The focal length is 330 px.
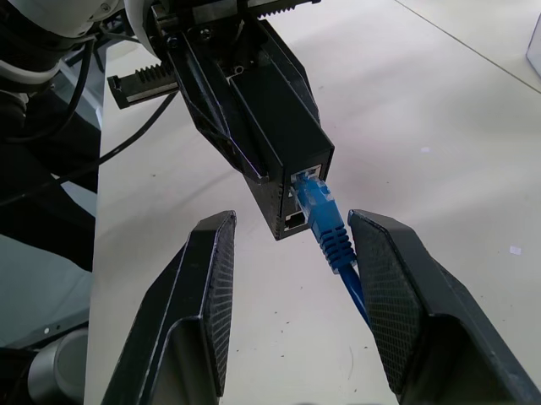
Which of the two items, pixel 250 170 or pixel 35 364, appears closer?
pixel 250 170

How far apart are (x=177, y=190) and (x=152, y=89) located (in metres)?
0.167

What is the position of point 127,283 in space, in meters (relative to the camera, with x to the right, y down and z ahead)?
(-0.106, 0.062, 0.254)

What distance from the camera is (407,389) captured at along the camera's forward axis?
67 mm

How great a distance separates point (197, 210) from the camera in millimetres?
273

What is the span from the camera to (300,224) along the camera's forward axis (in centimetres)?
12.0

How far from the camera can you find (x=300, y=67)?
124mm

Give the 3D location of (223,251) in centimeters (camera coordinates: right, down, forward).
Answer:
(-1.1, 1.2, 8.3)

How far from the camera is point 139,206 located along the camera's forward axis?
300mm

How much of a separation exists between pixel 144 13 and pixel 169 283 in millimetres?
109

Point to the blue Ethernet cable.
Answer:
(325, 222)

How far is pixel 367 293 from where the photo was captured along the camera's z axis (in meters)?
0.088

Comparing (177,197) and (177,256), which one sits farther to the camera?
(177,197)

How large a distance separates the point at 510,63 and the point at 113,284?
14.53 inches

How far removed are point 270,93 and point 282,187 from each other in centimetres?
3.2

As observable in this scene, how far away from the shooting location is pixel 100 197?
0.321 m

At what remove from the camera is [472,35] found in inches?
12.07

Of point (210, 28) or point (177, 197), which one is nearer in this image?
point (210, 28)
